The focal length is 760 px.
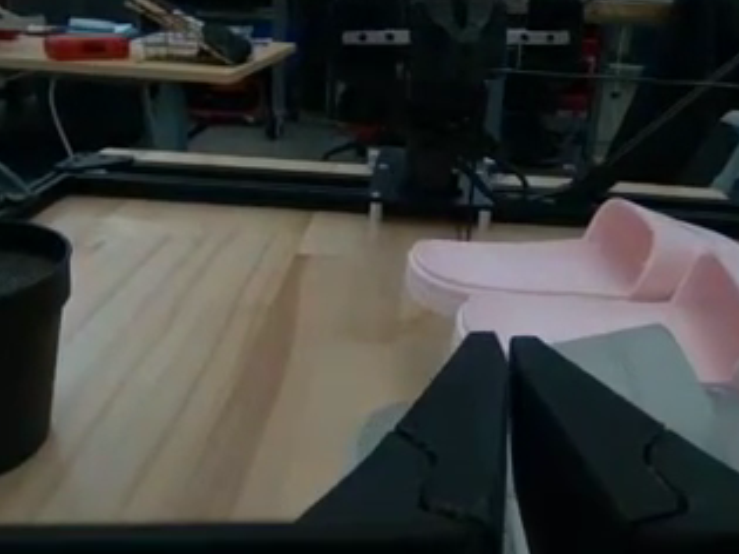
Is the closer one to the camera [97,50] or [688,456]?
[688,456]

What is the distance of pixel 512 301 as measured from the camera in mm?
401

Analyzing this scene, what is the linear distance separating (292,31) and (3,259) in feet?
14.85

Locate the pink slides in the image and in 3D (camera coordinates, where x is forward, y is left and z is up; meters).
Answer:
[690, 299], at (0.393, -0.172, -0.012)

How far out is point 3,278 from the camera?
0.39 m

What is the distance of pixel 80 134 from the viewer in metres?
2.61

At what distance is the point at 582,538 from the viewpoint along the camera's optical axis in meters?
0.07

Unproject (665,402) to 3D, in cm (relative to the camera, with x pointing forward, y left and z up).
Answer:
(26.6, -10.6, -4.5)

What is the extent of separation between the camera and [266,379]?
47.3 cm

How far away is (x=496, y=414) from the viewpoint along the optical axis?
0.08 m

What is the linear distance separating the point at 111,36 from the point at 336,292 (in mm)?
2114

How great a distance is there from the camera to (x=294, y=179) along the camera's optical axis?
83.9 cm

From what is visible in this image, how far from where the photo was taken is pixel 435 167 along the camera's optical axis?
75.4 centimetres

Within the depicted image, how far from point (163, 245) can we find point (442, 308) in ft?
1.04

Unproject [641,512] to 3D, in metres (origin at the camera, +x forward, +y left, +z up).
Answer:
(0.060, -0.022, -0.019)

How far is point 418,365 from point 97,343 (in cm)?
20.7

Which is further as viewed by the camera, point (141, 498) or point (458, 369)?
point (141, 498)

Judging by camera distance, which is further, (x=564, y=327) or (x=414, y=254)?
(x=414, y=254)
